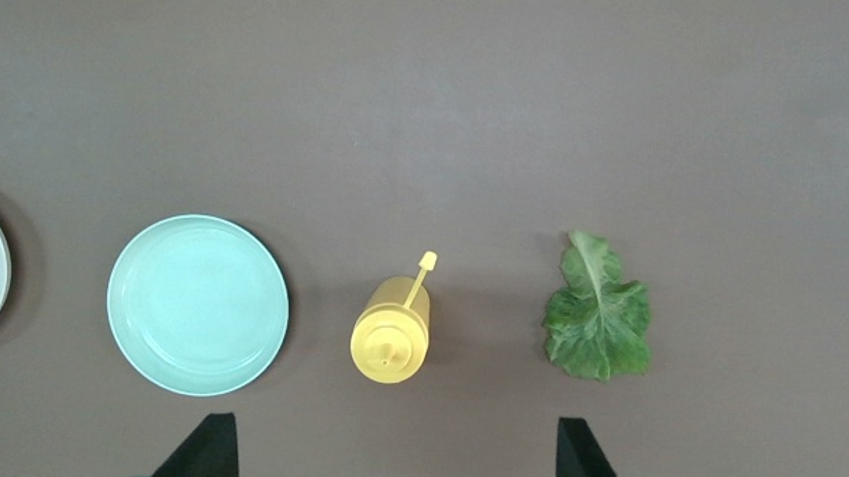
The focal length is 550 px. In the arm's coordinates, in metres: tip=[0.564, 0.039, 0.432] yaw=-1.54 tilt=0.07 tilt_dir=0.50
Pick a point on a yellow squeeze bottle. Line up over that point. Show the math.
Yellow squeeze bottle: pixel (389, 342)
Going straight down, the gripper lands at: (438, 267)
Error right in the picture: about -0.035 m
Error up in the picture: about -0.040 m
Picture right, in the arm's axes = (cos(yaw), sin(yaw)) = (cos(-1.54), sin(-1.54)) = (0.031, -1.000)
Picture up, in the arm's axes = (-sin(yaw), cos(yaw)) = (1.000, 0.031)
Move = error right * picture right + error up * picture up = -0.035 * (0.031, -1.000) + (-0.040) * (1.000, 0.031) = (-0.041, 0.034) m
New position = tip + move = (0.564, 0.039) + (-0.041, 0.034) = (0.523, 0.073) m
Distance to move = sqrt((-0.041)^2 + 0.034^2) = 0.053 m
Lined up already (within 0.02 m)? 0.053 >= 0.02, so no
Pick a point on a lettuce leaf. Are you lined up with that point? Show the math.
Lettuce leaf: pixel (596, 321)
Going straight down, the gripper lands at: (438, 267)
Error right in the picture: about 0.166 m
Error up in the picture: about -0.057 m
Picture right, in the arm's axes = (cos(yaw), sin(yaw)) = (cos(-1.54), sin(-1.54)) = (0.031, -1.000)
Picture up, in the arm's axes = (-sin(yaw), cos(yaw)) = (1.000, 0.031)
Move = error right * picture right + error up * picture up = 0.166 * (0.031, -1.000) + (-0.057) * (1.000, 0.031) = (-0.052, -0.168) m
New position = tip + move = (0.564, 0.039) + (-0.052, -0.168) = (0.512, -0.129) m
Distance to move = sqrt((-0.052)^2 + (-0.168)^2) = 0.176 m
Lined up (within 0.02 m)? 0.176 >= 0.02, so no
